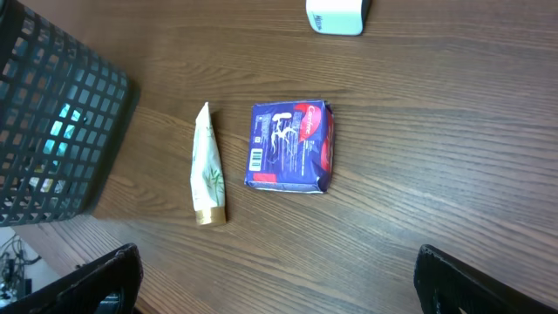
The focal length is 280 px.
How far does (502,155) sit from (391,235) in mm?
166

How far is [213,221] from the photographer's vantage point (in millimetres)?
453

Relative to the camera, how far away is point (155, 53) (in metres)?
0.68

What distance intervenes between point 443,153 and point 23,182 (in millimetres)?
679

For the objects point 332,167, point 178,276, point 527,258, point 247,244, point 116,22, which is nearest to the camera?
point 527,258

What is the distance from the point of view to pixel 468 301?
0.07 metres

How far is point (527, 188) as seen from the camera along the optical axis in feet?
1.06

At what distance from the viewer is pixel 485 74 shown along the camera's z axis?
1.202ft

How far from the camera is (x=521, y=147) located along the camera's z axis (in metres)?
0.33

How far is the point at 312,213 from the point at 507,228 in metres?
0.24

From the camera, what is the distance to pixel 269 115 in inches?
16.77

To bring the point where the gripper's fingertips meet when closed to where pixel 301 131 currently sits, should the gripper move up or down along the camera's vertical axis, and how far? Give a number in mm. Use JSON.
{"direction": "up", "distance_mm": 69}

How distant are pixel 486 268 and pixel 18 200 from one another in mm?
721

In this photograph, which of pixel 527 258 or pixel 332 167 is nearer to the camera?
pixel 527 258

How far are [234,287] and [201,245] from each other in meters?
0.09

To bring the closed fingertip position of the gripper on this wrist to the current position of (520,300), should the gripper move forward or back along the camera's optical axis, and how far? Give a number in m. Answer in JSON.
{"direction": "back", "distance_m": 0.036}

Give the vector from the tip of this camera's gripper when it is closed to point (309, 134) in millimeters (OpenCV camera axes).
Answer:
(46, -63, 296)

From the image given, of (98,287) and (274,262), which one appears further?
(274,262)

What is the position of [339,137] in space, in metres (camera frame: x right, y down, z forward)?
(0.096, -0.028, 0.432)

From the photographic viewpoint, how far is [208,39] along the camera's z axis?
60.6 centimetres

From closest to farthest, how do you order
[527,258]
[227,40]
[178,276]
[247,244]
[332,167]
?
[527,258] < [332,167] < [247,244] < [178,276] < [227,40]

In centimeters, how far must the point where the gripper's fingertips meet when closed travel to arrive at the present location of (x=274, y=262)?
36.3

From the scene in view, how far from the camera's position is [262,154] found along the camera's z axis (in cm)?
41.7

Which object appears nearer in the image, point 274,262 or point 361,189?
point 361,189

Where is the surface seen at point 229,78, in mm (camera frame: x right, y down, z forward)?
(-92, -152, 555)

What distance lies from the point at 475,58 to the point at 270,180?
12.70 inches

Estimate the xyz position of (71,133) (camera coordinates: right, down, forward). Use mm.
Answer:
(-395, -42, 541)
